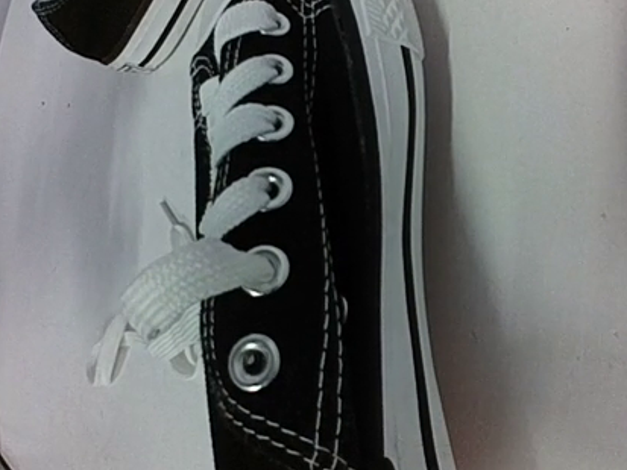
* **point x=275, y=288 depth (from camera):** 98 millimetres
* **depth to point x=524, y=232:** 128 millimetres
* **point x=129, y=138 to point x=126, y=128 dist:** 9 millimetres
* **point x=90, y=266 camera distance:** 296 millimetres
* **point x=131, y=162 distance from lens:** 270 millimetres
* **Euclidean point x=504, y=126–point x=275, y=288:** 79 millimetres
